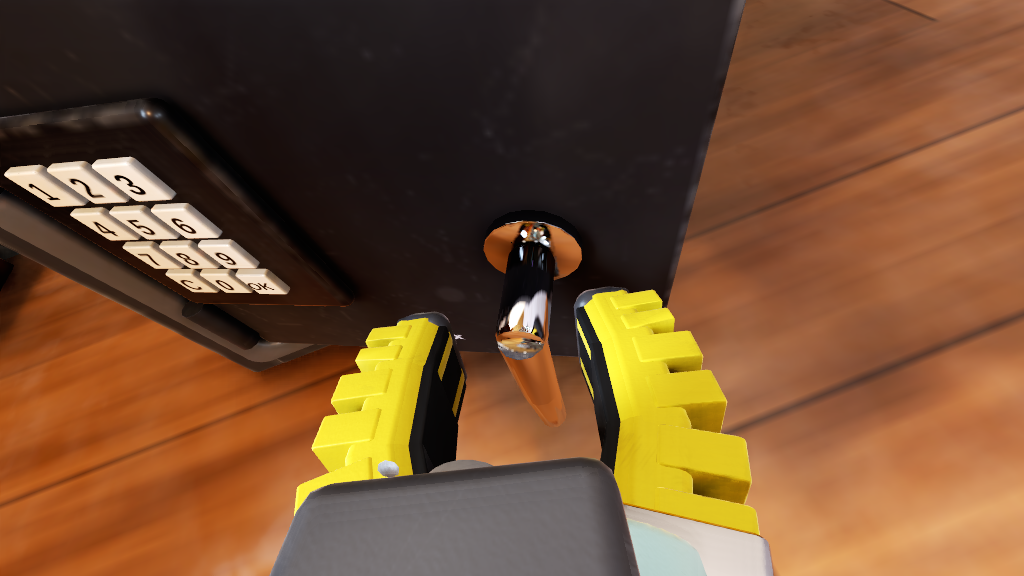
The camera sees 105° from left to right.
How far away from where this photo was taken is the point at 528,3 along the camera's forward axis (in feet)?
0.29

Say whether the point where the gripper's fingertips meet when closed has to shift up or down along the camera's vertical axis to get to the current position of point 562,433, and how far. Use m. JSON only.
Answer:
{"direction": "down", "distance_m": 0.073}

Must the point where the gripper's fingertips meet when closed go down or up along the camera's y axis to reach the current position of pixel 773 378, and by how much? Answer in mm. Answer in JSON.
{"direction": "down", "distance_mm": 35}

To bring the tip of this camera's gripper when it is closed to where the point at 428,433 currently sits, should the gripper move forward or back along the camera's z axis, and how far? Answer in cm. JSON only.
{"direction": "back", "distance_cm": 3.2}

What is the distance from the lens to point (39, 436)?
0.34 metres

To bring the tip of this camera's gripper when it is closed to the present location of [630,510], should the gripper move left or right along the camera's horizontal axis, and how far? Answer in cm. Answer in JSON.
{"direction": "right", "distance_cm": 1.8}

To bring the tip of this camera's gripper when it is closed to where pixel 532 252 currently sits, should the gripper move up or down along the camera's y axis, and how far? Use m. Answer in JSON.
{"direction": "up", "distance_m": 0.036}

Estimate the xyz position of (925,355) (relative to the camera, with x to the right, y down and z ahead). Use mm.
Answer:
(257, 42, 247)

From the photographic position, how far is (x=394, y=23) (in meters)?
0.10

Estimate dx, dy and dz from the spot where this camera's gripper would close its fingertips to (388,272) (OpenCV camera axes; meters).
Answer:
(-0.063, -0.031, 0.069)

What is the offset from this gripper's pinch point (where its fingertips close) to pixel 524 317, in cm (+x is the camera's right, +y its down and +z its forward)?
(0.2, -1.3, 0.6)

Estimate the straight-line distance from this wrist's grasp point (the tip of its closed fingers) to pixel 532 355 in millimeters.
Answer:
9

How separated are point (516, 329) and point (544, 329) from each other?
0.034 feet

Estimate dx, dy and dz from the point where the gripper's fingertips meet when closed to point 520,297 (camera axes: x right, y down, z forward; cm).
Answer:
(0.1, -2.0, 1.0)

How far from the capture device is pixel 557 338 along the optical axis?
23.6 cm

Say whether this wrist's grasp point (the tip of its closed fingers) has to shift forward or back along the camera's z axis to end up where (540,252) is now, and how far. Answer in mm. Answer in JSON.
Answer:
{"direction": "forward", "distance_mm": 21}

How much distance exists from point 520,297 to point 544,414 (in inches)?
3.19

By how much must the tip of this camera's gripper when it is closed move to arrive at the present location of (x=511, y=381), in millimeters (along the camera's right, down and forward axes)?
(-2, 45, 162)

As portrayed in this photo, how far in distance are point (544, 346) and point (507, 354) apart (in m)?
0.01

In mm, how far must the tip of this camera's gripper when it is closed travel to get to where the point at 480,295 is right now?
81
